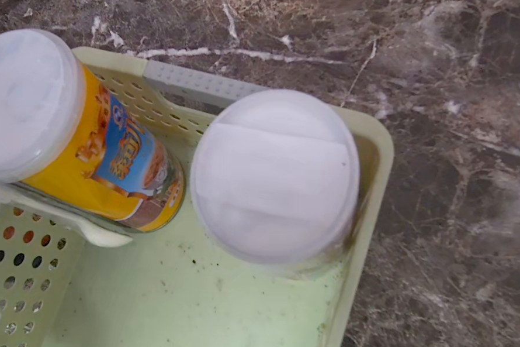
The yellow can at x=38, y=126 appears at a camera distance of 0.16 m.
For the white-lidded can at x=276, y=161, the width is 0.06 m.
